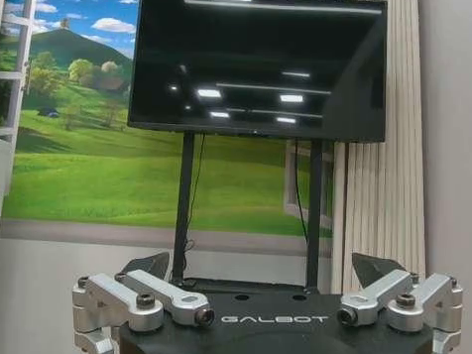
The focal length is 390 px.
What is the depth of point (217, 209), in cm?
164.4
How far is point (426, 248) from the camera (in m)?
1.538
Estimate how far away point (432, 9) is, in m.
1.618
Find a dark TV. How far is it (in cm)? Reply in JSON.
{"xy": [230, 63], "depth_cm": 146.4}
